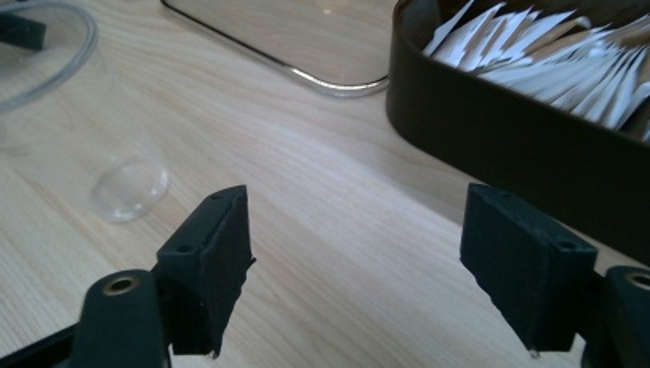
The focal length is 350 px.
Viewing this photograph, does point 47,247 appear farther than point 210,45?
No

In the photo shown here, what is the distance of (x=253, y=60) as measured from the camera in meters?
0.267

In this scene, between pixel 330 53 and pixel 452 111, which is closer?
pixel 452 111

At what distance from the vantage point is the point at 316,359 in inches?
5.89

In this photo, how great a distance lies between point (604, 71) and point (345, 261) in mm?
155

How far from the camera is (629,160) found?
0.437 ft

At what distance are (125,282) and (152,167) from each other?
0.164 metres

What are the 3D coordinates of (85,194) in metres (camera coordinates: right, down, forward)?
(-0.131, 0.006, 0.190)

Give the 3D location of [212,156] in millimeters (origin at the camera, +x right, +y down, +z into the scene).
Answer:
(-70, -17, 216)

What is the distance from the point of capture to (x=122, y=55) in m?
0.283

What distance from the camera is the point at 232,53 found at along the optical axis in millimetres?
272

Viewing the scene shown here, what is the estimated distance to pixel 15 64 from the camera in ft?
0.960

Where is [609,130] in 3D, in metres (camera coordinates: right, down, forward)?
(0.108, -0.020, 0.130)

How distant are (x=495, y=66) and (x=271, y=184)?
14.2cm

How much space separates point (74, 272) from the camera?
17.8 cm

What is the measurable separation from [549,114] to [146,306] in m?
0.154

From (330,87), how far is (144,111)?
131mm

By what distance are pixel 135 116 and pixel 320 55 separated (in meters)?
0.141

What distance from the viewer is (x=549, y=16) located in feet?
0.703

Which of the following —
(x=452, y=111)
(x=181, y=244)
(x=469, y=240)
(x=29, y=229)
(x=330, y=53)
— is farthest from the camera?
(x=330, y=53)

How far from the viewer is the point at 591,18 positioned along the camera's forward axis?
0.205 metres

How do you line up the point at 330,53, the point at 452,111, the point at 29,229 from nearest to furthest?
the point at 452,111 < the point at 29,229 < the point at 330,53

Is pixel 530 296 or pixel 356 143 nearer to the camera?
pixel 530 296
